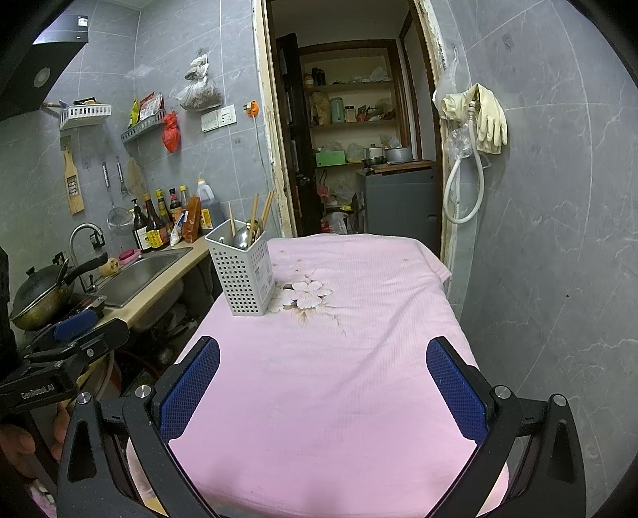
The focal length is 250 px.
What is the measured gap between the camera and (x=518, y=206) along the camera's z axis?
0.556 meters

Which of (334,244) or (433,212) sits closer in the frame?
(334,244)

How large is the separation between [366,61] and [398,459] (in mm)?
2556

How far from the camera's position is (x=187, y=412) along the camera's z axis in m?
0.070

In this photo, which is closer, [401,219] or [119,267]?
[119,267]

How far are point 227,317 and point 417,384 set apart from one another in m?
0.370

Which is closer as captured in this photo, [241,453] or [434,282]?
[241,453]

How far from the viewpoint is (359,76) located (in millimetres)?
1690

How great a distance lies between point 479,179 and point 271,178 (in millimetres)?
850

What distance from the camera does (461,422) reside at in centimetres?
6.5

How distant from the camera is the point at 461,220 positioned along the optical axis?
0.819 meters

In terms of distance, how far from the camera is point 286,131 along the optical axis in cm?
97.1

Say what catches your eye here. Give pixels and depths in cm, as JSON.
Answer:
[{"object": "doorway", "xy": [359, 139], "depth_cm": 199.9}]

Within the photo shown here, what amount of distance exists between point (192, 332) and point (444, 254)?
3.928 ft

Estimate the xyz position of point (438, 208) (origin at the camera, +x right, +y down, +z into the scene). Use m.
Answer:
(0.536, -0.274, 0.997)

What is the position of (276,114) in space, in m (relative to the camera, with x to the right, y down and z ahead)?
(-0.180, -0.630, 0.852)

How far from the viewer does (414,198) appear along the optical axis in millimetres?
1253

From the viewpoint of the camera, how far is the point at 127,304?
52.3 cm
